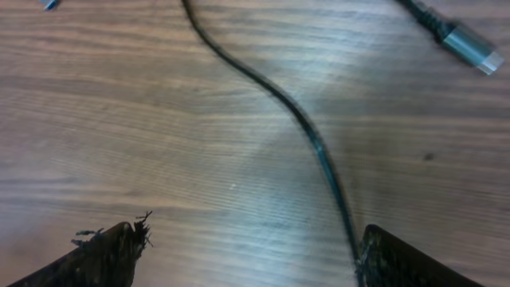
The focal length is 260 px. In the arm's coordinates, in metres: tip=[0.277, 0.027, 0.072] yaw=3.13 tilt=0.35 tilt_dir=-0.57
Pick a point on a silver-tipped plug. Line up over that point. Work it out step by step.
Silver-tipped plug: at (463, 42)
Where the gripper would land: (290, 166)
Offset right in the picture ≈ 0.083 m
Offset up in the picture ≈ 0.073 m
Picture right, in the arm's axes = (cos(yaw), sin(yaw)) = (cos(3.13), sin(3.13)) = (-1.000, 0.012)
Picture up, in the arm's axes = (-sin(yaw), cos(yaw)) = (-0.012, -1.000)
Move = offset right × picture right + offset up × picture up = 0.083 × (-1.000, 0.012) + 0.073 × (-0.012, -1.000) = (-0.084, -0.072) m
Goal = tip + move = (0.277, 0.027) + (-0.084, -0.072) = (0.193, -0.045) m
Distance to move = √((-0.084)² + (-0.072)²) = 0.111 m
Lined up before the move (within 0.02 m)? 0.111 ≥ 0.02, so no
